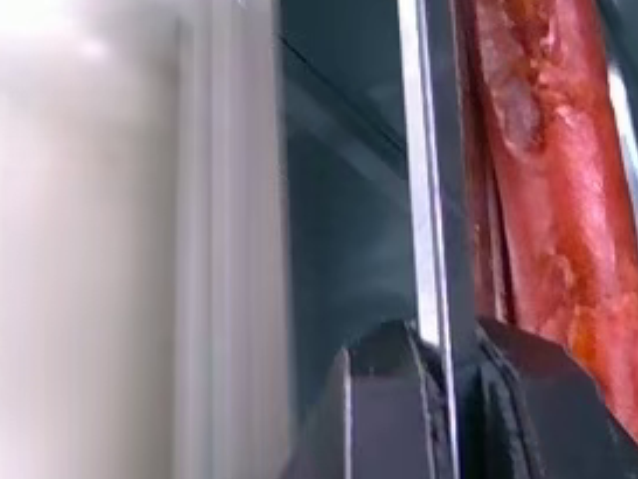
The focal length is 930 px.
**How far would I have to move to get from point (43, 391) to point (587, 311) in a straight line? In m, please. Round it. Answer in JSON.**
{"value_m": 0.11}

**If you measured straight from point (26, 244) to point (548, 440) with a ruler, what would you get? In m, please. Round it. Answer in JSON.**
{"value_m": 0.14}

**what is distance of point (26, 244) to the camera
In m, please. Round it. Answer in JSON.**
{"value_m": 0.18}

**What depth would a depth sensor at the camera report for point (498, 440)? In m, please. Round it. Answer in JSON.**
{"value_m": 0.07}

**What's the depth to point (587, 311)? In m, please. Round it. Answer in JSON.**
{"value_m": 0.10}

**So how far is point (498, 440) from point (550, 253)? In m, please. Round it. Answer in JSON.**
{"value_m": 0.04}

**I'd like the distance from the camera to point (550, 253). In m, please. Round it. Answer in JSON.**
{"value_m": 0.11}

